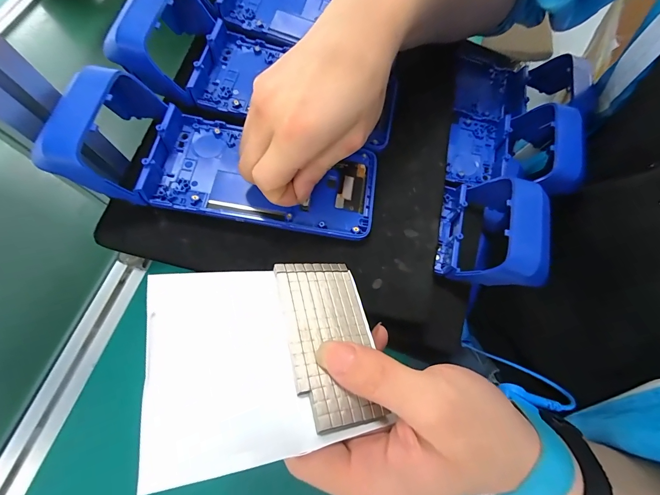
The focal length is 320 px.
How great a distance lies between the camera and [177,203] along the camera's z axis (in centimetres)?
22.9

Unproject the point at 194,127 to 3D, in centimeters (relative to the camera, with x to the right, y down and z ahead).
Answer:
(-10.9, -9.6, 25.4)

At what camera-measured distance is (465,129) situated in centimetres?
31.3

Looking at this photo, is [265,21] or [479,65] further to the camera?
[479,65]

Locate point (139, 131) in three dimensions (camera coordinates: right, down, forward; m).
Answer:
(-0.159, -0.097, 0.265)

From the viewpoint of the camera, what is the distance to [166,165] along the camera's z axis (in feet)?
0.791

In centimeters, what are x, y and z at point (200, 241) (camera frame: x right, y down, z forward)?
(-9.4, -0.5, 23.0)

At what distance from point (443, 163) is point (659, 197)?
136mm

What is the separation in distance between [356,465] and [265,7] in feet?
1.204

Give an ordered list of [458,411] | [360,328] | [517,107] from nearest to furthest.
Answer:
[458,411], [360,328], [517,107]

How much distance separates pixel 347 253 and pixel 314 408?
0.379ft

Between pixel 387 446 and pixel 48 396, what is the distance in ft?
1.168

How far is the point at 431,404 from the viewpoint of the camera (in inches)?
5.45

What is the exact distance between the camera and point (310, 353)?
166 mm

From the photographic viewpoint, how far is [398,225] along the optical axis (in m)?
0.249

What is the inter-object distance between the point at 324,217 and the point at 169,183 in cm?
11.8

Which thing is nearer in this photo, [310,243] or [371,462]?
[371,462]

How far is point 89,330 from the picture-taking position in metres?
0.340

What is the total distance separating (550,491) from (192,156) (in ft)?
0.982

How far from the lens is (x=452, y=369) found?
0.512 ft

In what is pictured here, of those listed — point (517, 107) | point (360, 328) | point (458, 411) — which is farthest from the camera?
point (517, 107)

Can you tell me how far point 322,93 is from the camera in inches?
7.09

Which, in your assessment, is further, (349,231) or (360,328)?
(349,231)
